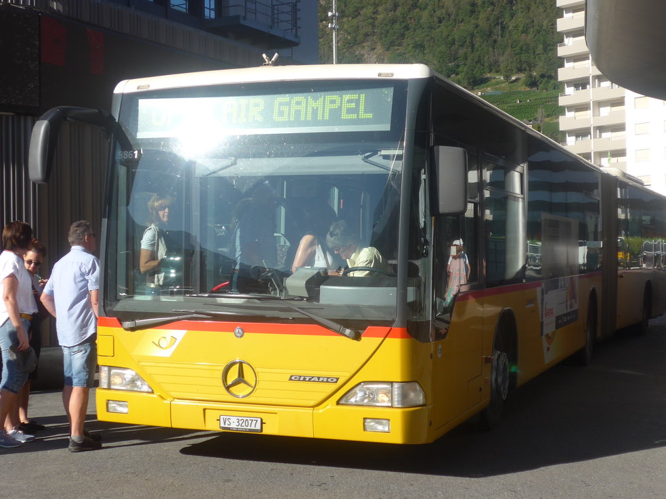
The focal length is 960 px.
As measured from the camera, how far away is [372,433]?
20.3 ft

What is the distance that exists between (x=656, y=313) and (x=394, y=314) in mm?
14177

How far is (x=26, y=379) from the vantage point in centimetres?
770

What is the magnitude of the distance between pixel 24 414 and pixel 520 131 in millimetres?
5151

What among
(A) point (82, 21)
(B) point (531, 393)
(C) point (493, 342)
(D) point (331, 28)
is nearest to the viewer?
(C) point (493, 342)

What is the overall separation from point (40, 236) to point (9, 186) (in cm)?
73

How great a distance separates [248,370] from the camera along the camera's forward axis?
645 centimetres

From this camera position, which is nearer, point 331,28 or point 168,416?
point 168,416

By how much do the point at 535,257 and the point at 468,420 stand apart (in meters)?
2.17

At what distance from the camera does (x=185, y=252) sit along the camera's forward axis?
6.63 metres

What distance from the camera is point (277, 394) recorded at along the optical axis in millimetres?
6392

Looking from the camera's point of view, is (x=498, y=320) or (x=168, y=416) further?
(x=498, y=320)

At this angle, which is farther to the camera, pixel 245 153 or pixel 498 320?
pixel 498 320

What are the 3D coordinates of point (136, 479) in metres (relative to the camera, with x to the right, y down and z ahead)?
(-1.33, 1.56, 6.49)

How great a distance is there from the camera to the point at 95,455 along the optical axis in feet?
23.9

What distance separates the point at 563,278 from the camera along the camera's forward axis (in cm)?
1110

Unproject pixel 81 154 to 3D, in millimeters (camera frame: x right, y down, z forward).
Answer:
(-3312, -1253, 12668)

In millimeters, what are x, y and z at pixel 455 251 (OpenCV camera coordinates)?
(885, 12, 6890)

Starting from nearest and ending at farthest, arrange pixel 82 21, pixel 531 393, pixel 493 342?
pixel 493 342 → pixel 531 393 → pixel 82 21

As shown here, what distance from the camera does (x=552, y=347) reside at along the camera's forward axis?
10539 millimetres

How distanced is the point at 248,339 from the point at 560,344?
560cm

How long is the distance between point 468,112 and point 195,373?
2.83 metres

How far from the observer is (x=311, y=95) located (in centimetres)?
656
